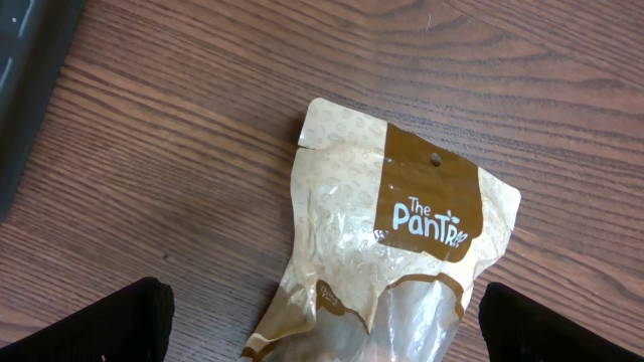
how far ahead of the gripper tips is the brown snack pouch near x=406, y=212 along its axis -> Around 6.5 cm to go.
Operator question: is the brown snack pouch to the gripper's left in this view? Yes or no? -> no
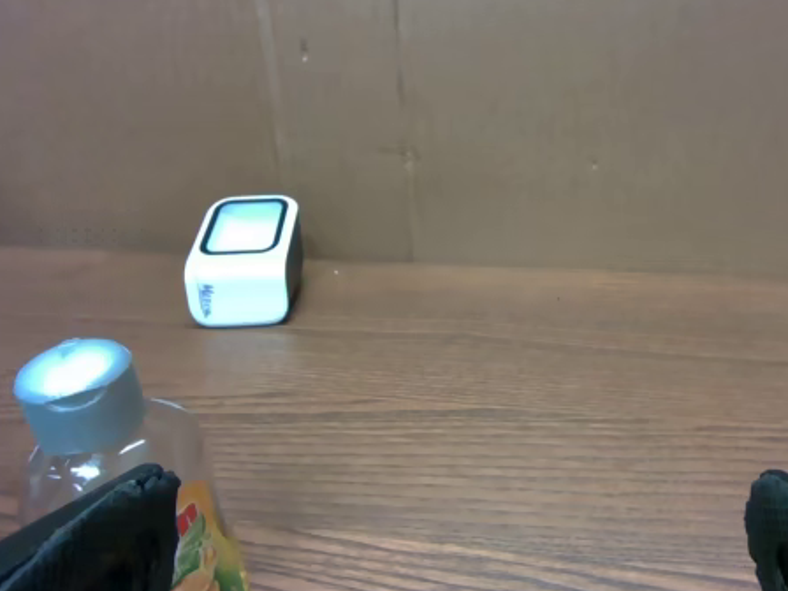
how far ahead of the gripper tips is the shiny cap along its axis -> Around 7.2 cm to go.
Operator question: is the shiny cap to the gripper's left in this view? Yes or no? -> yes
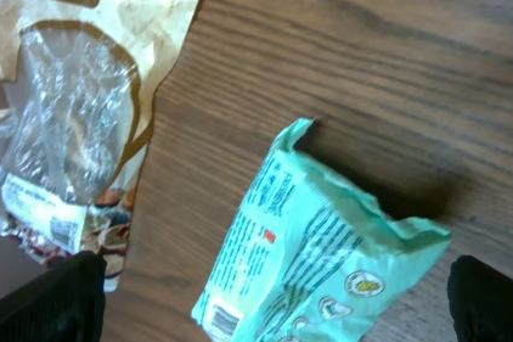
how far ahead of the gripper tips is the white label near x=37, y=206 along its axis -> Around 10.5 cm to go.
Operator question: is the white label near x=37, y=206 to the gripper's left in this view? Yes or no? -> yes
